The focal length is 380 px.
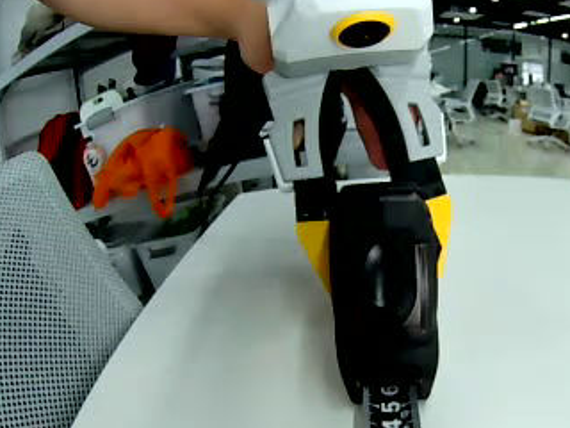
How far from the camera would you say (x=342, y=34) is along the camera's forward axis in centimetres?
14.8

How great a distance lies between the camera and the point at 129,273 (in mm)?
1557

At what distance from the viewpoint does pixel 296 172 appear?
0.206 metres

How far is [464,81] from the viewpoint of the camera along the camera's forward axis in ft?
15.737

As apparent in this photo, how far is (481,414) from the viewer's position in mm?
130

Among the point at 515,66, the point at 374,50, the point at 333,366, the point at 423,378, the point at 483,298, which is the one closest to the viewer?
the point at 423,378

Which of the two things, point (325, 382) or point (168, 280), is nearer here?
point (325, 382)

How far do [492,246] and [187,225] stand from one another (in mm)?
1275

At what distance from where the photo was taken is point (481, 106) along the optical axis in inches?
176.70

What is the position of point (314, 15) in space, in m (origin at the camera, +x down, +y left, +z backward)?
(-0.083, -0.006, -0.142)

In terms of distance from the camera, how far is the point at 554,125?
11.530 feet

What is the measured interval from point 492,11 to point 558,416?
5.885 meters

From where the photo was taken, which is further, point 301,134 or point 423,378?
point 301,134

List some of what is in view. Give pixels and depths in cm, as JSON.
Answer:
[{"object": "case", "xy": [385, 289], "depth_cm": 14.0}]

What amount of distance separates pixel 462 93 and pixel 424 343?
209.80 inches

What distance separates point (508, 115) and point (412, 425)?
5.089 meters

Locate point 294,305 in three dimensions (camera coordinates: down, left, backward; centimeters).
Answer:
(5.9, -0.6, -24.1)

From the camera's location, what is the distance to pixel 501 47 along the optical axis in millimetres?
4487
